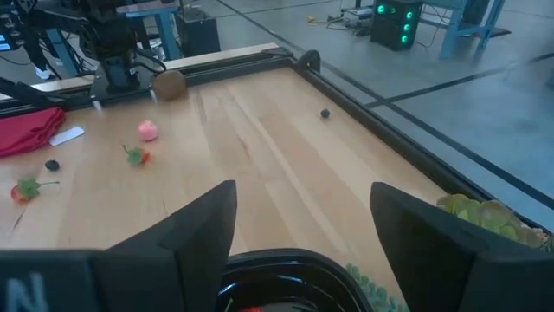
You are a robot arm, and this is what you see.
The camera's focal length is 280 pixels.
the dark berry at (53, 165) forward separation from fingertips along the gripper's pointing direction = 27.7 cm
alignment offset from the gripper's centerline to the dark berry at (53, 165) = left by 33.4 cm, then down by 10.1 cm
